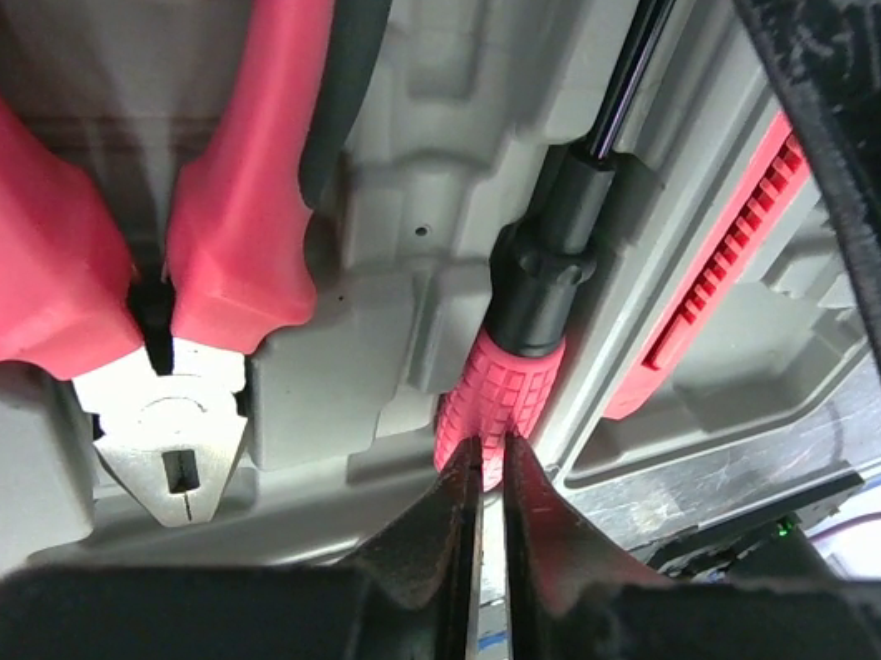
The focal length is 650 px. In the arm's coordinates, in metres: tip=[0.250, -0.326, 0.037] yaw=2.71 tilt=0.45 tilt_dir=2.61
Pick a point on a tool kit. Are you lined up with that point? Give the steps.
Tool kit: pixel (218, 280)
Where the gripper would land: (471, 415)
Error right in the image ≈ -0.038 m
Error up in the image ≈ 0.071 m
Image right, in the arm's axes = (cos(yaw), sin(yaw)) = (cos(2.71), sin(2.71)) = (-0.908, 0.418)
Image up, in the arm's axes = (-sin(yaw), cos(yaw)) = (-0.418, -0.908)
Move = error right × image right + error up × image up = -0.038 × (-0.908, 0.418) + 0.071 × (-0.418, -0.908) = (0.005, -0.080) m
Goal = tip + move = (0.250, -0.326) + (0.005, -0.080) = (0.255, -0.406) m
Distance to move = √(0.005² + (-0.080)²) = 0.080 m
Lined up (within 0.02 m)? 0.080 ≥ 0.02, so no
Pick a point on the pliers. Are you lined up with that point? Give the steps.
Pliers: pixel (45, 263)
Where the gripper would land: (471, 415)
Error right in the image ≈ -0.054 m
Error up in the image ≈ 0.080 m
Image right, in the arm's axes = (cos(yaw), sin(yaw)) = (cos(2.71), sin(2.71)) = (-0.908, 0.418)
Image up, in the arm's axes = (-sin(yaw), cos(yaw)) = (-0.418, -0.908)
Move = error right × image right + error up × image up = -0.054 × (-0.908, 0.418) + 0.080 × (-0.418, -0.908) = (0.016, -0.095) m
Goal = tip + move = (0.250, -0.326) + (0.016, -0.095) = (0.266, -0.421) m
Distance to move = √(0.016² + (-0.095)²) = 0.096 m
Lined up (within 0.02 m)? 0.096 ≥ 0.02, so no
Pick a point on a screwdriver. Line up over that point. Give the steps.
Screwdriver: pixel (544, 256)
Where the gripper would land: (471, 415)
Error right in the image ≈ 0.014 m
Error up in the image ≈ 0.047 m
Image right, in the arm's axes = (cos(yaw), sin(yaw)) = (cos(2.71), sin(2.71)) = (-0.908, 0.418)
Image up, in the arm's axes = (-sin(yaw), cos(yaw)) = (-0.418, -0.908)
Move = error right × image right + error up × image up = 0.014 × (-0.908, 0.418) + 0.047 × (-0.418, -0.908) = (-0.032, -0.037) m
Goal = tip + move = (0.250, -0.326) + (-0.032, -0.037) = (0.218, -0.363) m
Distance to move = √((-0.032)² + (-0.037)²) = 0.049 m
Lined up before the move (within 0.02 m)? 0.049 ≥ 0.02, so no
